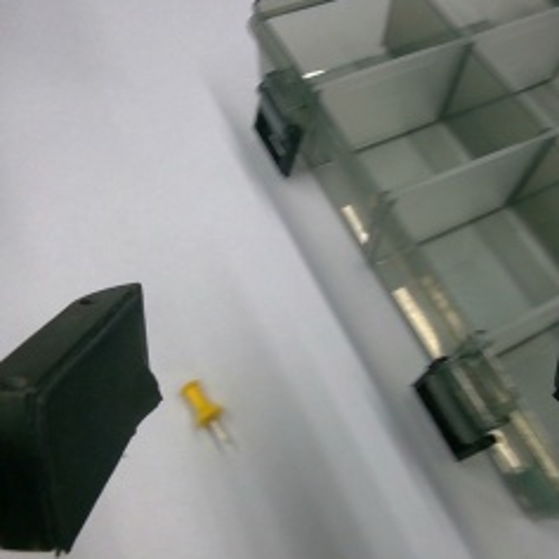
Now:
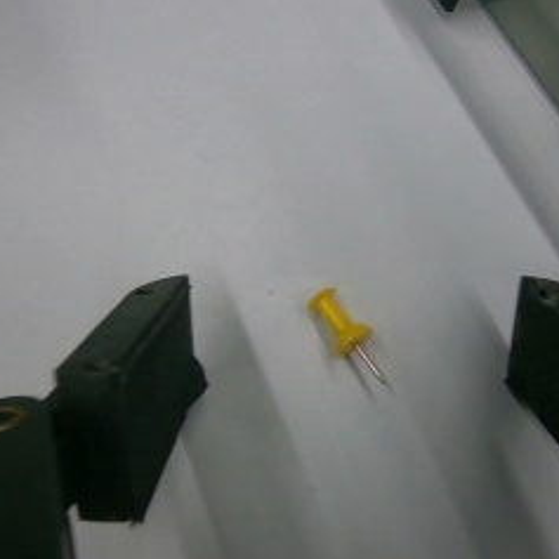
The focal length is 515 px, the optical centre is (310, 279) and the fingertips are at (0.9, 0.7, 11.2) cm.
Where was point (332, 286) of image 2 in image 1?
[197, 378]
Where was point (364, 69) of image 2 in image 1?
[227, 218]
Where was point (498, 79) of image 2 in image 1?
[321, 224]
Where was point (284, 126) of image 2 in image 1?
[168, 261]
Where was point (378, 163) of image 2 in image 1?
[234, 288]
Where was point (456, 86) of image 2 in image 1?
[291, 230]
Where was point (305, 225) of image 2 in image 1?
[181, 334]
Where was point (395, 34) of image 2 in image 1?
[250, 191]
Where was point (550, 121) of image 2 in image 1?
[353, 255]
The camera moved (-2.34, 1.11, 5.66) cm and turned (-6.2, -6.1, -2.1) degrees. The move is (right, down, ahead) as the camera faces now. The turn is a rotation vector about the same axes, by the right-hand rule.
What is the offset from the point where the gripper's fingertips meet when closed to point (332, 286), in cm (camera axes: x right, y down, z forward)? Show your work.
In image 1: (197, 378)
Lens distortion: small
Without the rotation = (197, 378) rotated by (6.2, 6.1, 2.1) degrees = (252, 317)
Parallax in x = 252 - 332 = -80 px
Pixels from centre = 252 - 310 = -58 px
Depth = (focal length * move right - pixels from centre * move ahead) / parallax = (515 * (-2.34) - (-58) * 5.66) / (-80) = (-1205.1 - (-328.28)) / (-80) = -876.82 / (-80) = 11.0 cm
Right of the camera = (x - centre x) * depth / focal length = (332 - 310) * 11.0 / 515 = 0.5 cm
Down from the camera = (y - centre y) * depth / focal length = (286 - 279) * 11.0 / 515 = 0.1 cm
Offset = (right, down, depth) - fingertips = (0.5, 0.1, 11.0) - (0.9, 0.7, 11.2) = (-0.4, -0.6, -0.2) cm
Between the fingers? yes
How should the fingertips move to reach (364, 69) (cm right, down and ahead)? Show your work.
In image 1: (227, 218)
Lens distortion: small
Without the rotation = (227, 218) rotated by (6.2, 6.1, 2.1) degrees = (285, 159)
Parallax in y = 159 - 69 = 90 px
Pixels from centre = 159 - 279 = -120 px
Depth = (focal length * move down - pixels from centre * move ahead) / parallax = (515 * 1.11 - (-120) * 5.66) / 90 = (571.65 - (-679.2)) / 90 = 1250.85 / 90 = 13.9 cm
Right of the camera = (x - centre x) * depth / focal length = (364 - 310) * 13.9 / 515 = 1.5 cm
Down from the camera = (y - centre y) * depth / focal length = (69 - 279) * 13.9 / 515 = -5.7 cm
Offset = (right, down, depth) - fingertips = (1.5, -5.7, 13.9) - (0.9, 0.7, 11.2) = (0.6, -6.4, 2.7) cm
Between the fingers? no
